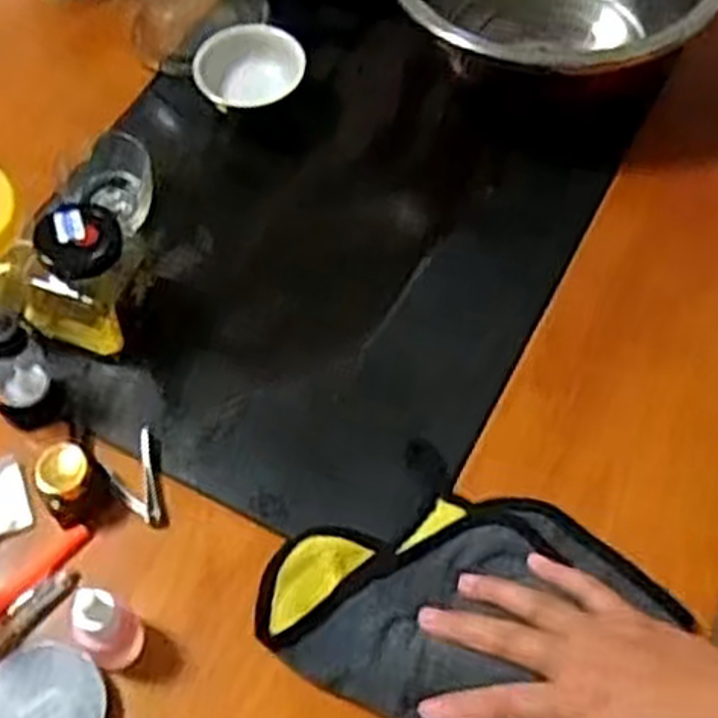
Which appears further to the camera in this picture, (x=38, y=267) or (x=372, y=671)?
(x=38, y=267)

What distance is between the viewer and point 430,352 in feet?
2.467

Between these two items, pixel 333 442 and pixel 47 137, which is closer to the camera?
pixel 333 442

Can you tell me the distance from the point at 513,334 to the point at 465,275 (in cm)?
5.6

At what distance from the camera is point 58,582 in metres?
0.626

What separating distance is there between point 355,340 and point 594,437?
17.8cm

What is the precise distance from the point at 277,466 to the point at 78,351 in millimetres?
160

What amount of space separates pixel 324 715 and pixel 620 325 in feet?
1.043

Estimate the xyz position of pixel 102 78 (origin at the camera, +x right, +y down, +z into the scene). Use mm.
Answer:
(-215, -236, 859)

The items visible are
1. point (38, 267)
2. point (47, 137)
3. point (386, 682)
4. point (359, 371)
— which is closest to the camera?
point (386, 682)

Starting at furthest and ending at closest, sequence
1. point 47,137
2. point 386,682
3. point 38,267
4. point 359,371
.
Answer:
1. point 47,137
2. point 359,371
3. point 38,267
4. point 386,682

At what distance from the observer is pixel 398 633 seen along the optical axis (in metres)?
0.596

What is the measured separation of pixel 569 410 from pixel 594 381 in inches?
1.14

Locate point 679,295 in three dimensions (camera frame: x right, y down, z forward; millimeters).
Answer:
(220, -45, 730)

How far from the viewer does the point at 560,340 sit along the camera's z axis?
70.4 centimetres

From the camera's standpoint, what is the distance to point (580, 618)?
583 millimetres

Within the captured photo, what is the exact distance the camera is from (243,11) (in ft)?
2.771

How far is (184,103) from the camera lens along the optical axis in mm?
848

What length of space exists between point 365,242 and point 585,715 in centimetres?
35.5

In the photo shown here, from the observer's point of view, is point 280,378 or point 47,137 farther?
point 47,137

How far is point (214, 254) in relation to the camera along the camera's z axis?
0.747 meters

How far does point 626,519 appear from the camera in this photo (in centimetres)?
64.3

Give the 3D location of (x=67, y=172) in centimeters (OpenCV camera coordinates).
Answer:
(-21.0, -13.4, 74.0)
